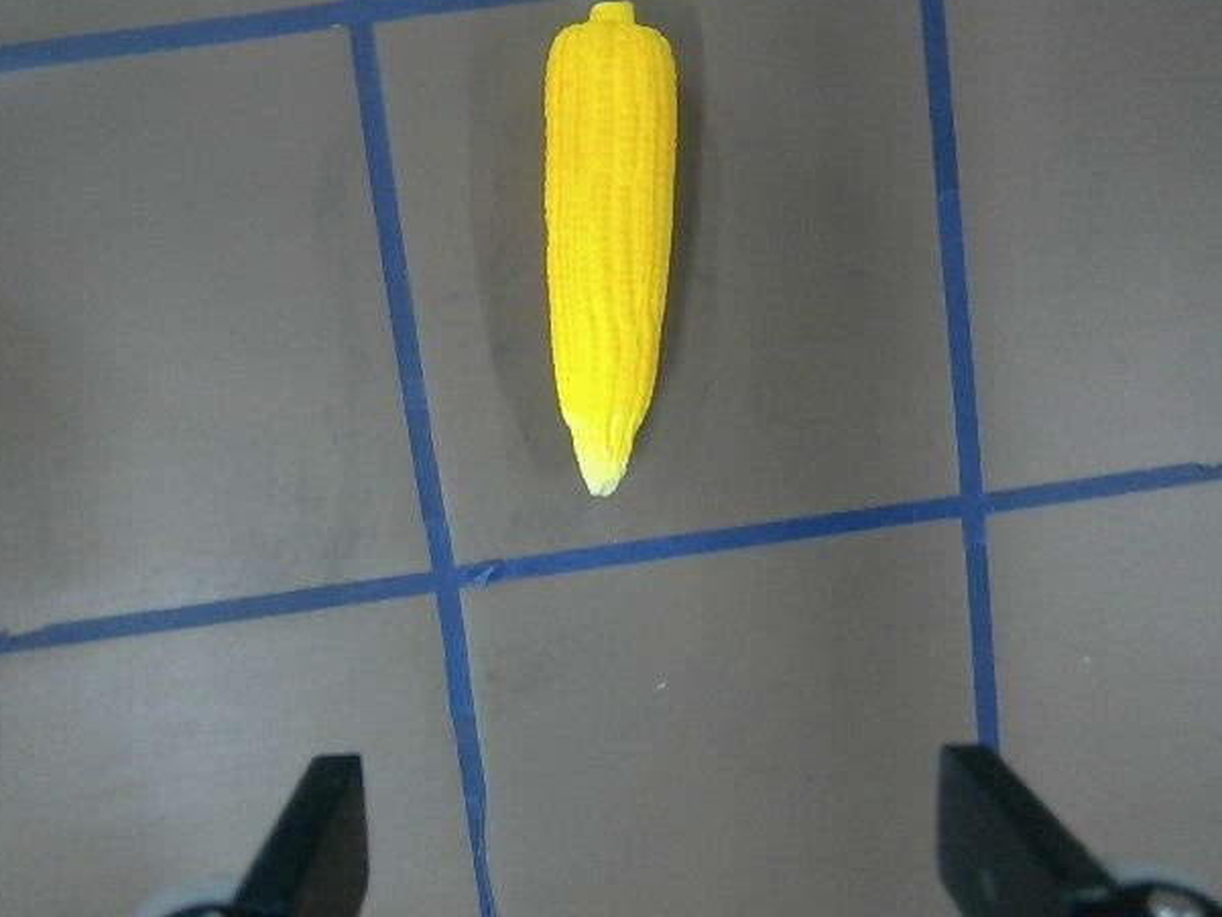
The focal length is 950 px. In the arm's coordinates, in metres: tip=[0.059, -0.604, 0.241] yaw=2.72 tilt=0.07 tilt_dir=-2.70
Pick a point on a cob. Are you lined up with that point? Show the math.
Cob: at (608, 82)
Going straight down, the gripper lands at: (578, 526)
Offset right in the picture: about 0.011 m
Offset up in the picture: about 0.175 m
Picture right, in the arm's axes = (cos(yaw), sin(yaw)) = (cos(2.72), sin(2.72)) = (-0.912, 0.409)
Picture up, in the arm's axes = (-sin(yaw), cos(yaw)) = (-0.409, -0.912)
Move = offset right * picture right + offset up * picture up = 0.011 * (-0.912, 0.409) + 0.175 * (-0.409, -0.912) = (-0.082, -0.155) m
New position = tip + move = (0.059, -0.604) + (-0.082, -0.155) = (-0.023, -0.759) m
Distance to move = sqrt((-0.082)^2 + (-0.155)^2) = 0.175 m
Lined up (within 0.02 m)? 0.175 >= 0.02, so no
